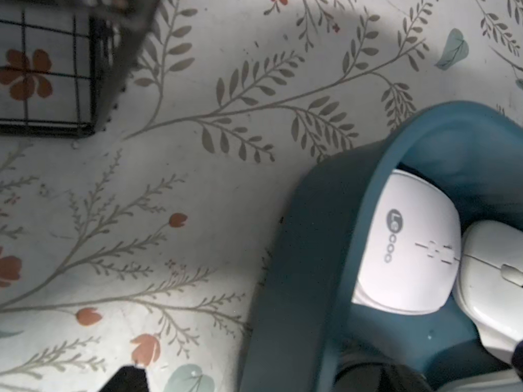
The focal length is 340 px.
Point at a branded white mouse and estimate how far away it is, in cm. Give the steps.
Location: (410, 260)
Endpoints: (397, 313), (430, 184)
Size in the image = √((430 − 397)² + (313 − 184)²) = 133 px
True size ≈ 5.7 cm
Depth = focal length × true size / size in the image = 340 × 5.7 / 133 = 14.6 cm
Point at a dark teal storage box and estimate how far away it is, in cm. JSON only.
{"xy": [506, 180], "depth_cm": 15.4}
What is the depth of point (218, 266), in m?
0.142
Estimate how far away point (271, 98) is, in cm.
15.3
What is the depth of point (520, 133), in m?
0.126
